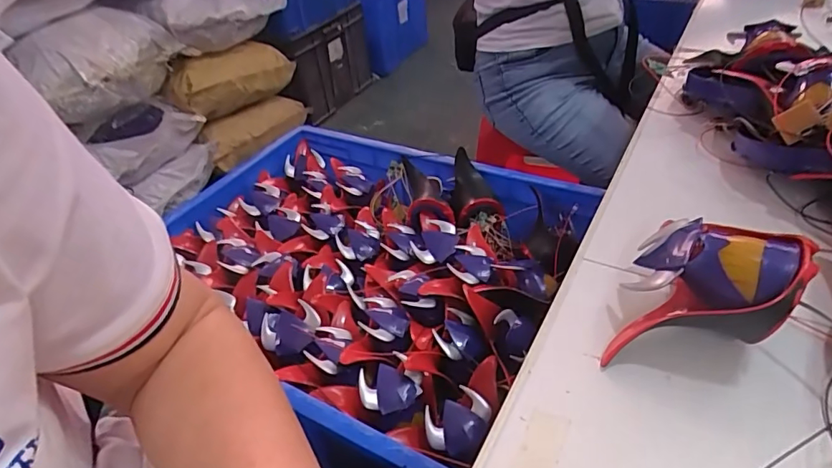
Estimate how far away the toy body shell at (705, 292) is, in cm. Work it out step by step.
Edges: (600, 364), (818, 246)
Real size ≈ 13.7 cm
Apparent size = √((818 - 600)² + (364 - 246)²) = 248 px
Focal length ≈ 510 px
Distance = focal length · real size / apparent size = 510 · 13.7 / 248 = 28.2 cm
